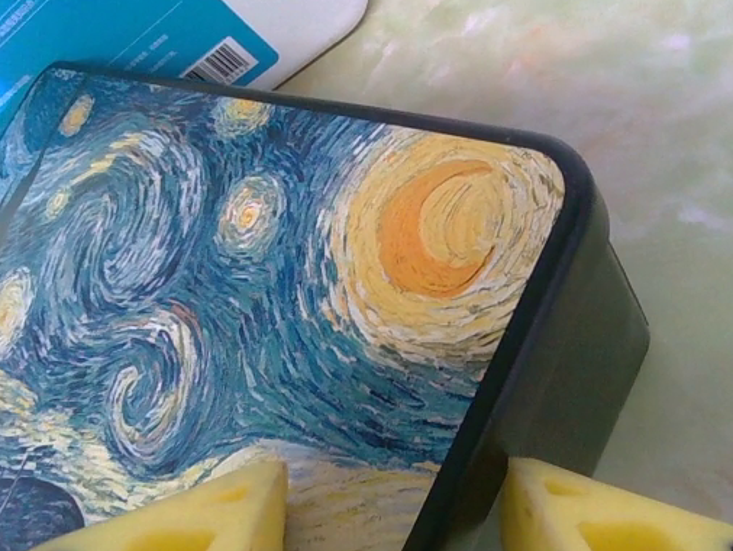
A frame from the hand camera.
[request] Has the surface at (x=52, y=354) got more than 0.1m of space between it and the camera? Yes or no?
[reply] Yes.
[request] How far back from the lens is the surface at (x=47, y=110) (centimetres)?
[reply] 20.9cm.
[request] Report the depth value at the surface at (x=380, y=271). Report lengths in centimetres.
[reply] 10.2cm.
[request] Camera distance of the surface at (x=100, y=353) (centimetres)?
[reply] 13.9cm.
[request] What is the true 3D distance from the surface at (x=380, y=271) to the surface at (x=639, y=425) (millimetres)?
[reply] 93mm.
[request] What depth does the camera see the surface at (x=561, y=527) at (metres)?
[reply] 0.068m.
